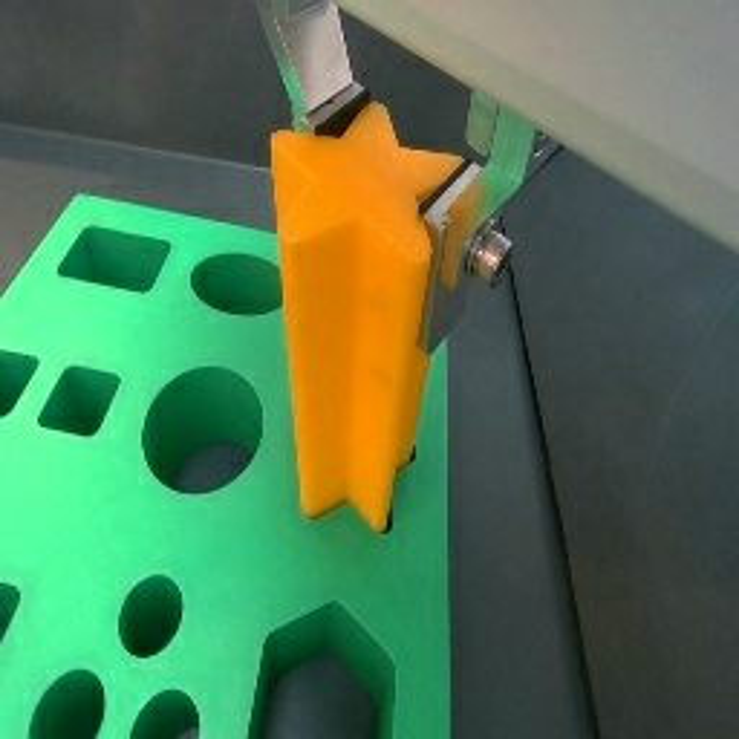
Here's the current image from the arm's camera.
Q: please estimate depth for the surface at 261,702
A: about 170 millimeters
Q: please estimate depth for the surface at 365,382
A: about 144 millimeters
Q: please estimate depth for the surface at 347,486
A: about 185 millimeters
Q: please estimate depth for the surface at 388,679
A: about 172 millimeters
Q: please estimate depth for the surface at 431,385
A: about 231 millimeters
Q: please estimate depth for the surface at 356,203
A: about 115 millimeters
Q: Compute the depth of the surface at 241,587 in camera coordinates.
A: about 170 millimeters
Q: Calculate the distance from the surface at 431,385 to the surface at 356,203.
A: about 127 millimeters
